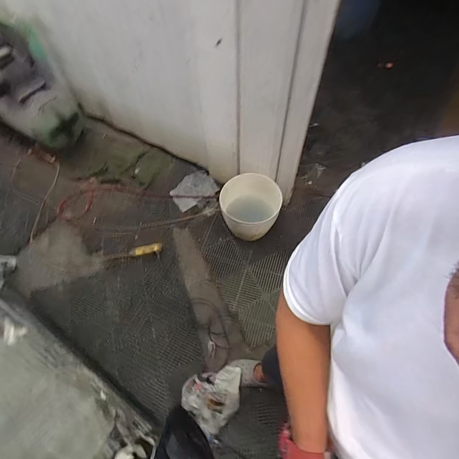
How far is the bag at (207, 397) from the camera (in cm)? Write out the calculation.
Endpoints: (209, 372), (209, 439)
True size ≈ 30.1 cm
Size in pixels = 439 - 372 = 67 px
Focal length ≈ 300 px
Distance from the camera = focal length · true size / size in pixels = 300 · 30.1 / 67 = 134.8 cm
